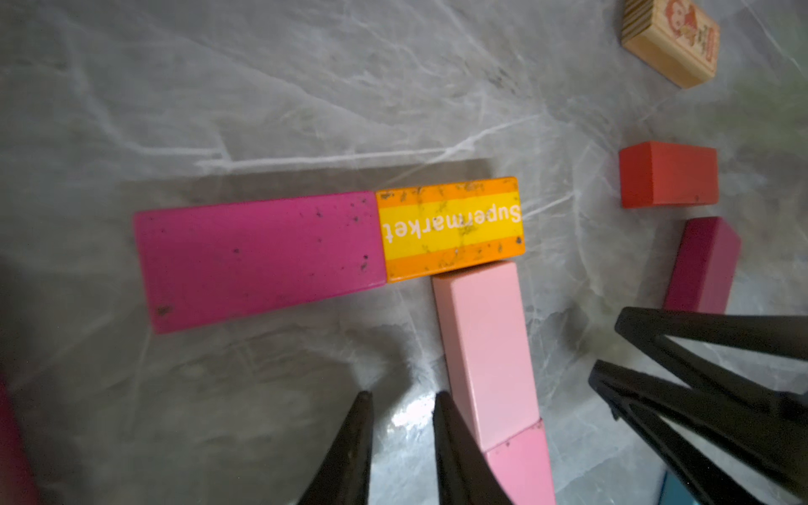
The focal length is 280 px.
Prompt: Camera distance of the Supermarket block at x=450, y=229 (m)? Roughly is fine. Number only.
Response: 0.10

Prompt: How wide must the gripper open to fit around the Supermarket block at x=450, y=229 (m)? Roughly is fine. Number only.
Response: 0.03

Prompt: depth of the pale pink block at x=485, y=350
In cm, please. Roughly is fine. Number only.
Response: 10

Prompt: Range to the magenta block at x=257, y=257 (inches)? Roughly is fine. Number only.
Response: 3

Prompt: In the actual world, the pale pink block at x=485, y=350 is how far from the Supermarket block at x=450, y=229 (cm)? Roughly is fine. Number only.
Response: 4

